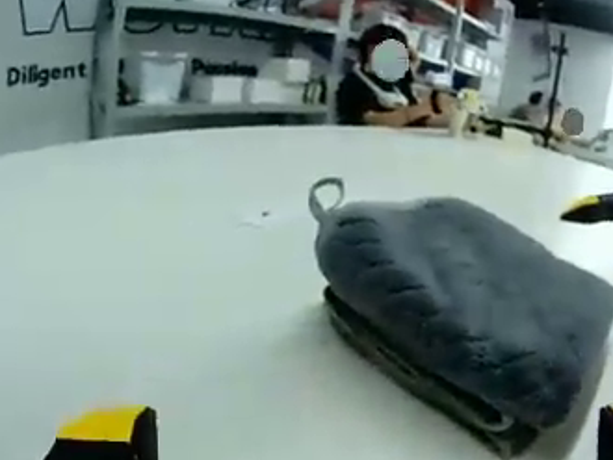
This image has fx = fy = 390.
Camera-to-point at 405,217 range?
Approx. 9.6 inches.

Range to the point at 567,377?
Approx. 5.5 inches.

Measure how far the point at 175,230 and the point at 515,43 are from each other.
Approx. 250.0 inches.

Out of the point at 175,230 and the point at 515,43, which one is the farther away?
The point at 515,43.

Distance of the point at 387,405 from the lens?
Approx. 7.5 inches.

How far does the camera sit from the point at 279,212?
Approx. 17.8 inches.

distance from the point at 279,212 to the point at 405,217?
Approx. 9.0 inches.

